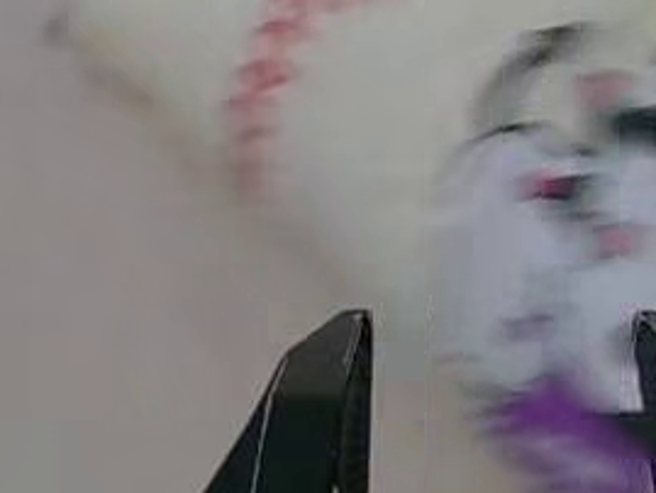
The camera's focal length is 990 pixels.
<question>Say the depth of the spot at (459, 325). No need to be exact.</question>
<answer>322 millimetres</answer>
<question>How far apart are the spot at (652, 113) and the spot at (330, 1) in real space, point to point? No need to be exact.</question>
<answer>139 millimetres</answer>
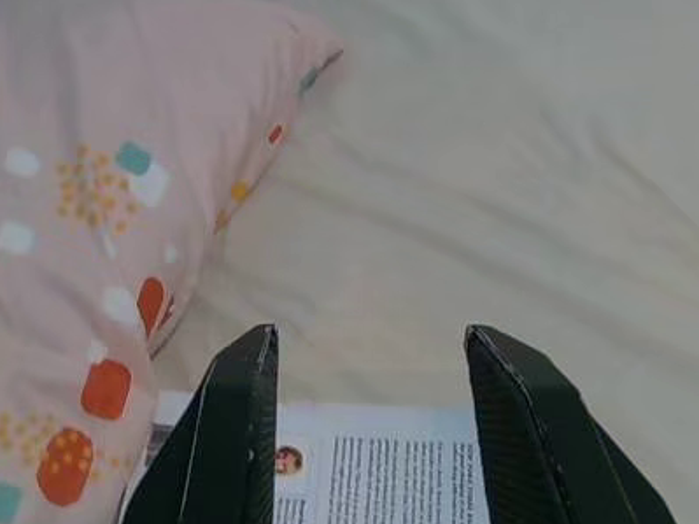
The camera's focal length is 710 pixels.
<question>Say the depth of the spot at (431, 21). No need to be exact.</question>
<answer>693 millimetres</answer>
<question>How far apart are the spot at (431, 21) and the spot at (295, 500) in real space, point to point? No need to be exact.</question>
<answer>489 millimetres</answer>
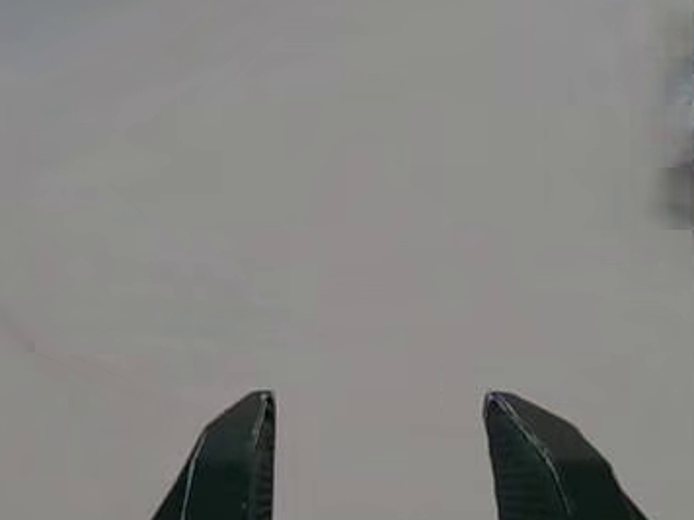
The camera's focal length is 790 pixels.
<question>Say the depth of the spot at (535, 189). No need to be exact.</question>
<answer>502 millimetres</answer>
<question>How far apart are the spot at (238, 335) and the spot at (188, 491) in real space, point to point? No need to be exact.</question>
<answer>384 millimetres</answer>
